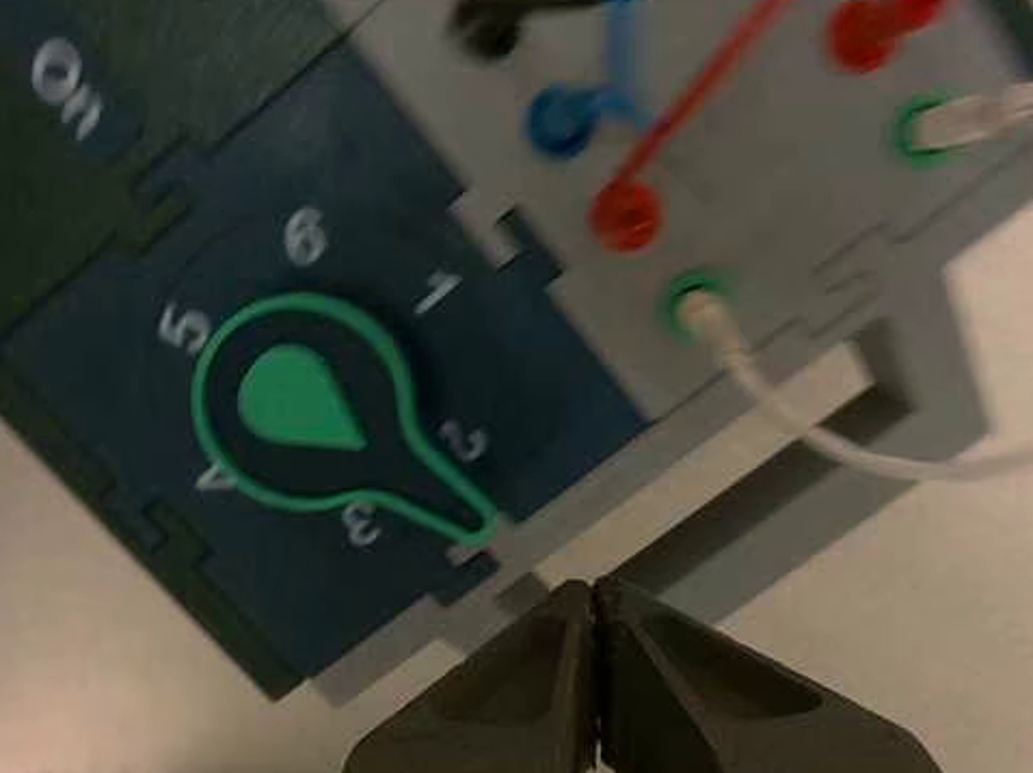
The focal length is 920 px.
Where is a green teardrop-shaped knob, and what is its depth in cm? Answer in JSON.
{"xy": [299, 398], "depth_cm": 17.3}
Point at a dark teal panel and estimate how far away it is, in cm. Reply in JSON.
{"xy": [487, 346], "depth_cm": 19.2}
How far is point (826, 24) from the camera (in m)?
0.175
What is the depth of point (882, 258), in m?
0.187
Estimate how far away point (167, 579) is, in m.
0.206
